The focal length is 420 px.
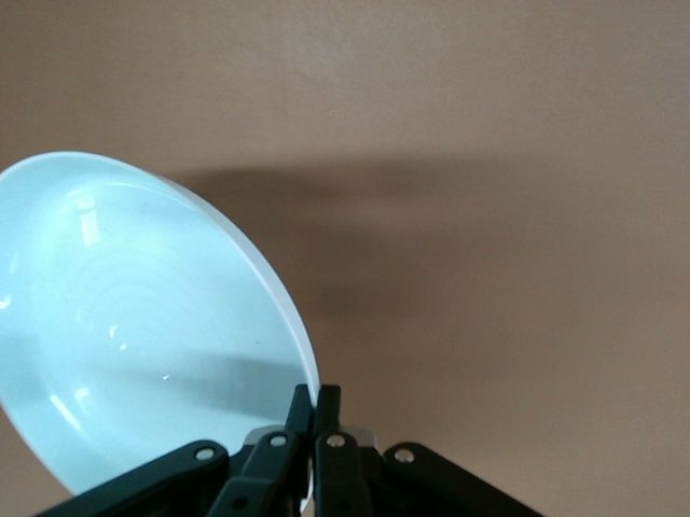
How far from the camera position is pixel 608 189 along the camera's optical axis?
0.997 feet

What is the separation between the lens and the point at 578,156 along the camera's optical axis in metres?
0.296

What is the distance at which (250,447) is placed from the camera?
120 mm

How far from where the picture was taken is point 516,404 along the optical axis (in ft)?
1.212

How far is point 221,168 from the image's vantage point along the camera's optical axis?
299mm

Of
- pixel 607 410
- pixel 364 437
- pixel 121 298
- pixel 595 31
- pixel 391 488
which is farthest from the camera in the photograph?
pixel 607 410

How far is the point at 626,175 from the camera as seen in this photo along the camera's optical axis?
0.301m

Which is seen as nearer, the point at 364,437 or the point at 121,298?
the point at 364,437

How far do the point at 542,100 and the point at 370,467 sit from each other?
27.0cm

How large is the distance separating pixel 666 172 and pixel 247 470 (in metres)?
0.343

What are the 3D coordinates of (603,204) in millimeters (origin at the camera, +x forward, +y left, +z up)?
(308, -190, 42)

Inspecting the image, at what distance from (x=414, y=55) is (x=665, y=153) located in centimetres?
19.4

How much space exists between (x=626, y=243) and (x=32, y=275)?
0.379 meters

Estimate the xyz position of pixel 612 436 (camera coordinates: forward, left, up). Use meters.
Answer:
(0.382, -0.245, -0.163)

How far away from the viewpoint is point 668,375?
0.359m

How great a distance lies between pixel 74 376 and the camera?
0.197 m

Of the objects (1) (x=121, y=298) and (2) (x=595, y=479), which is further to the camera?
(2) (x=595, y=479)

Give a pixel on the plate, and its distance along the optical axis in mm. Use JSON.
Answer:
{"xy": [140, 323], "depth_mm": 182}
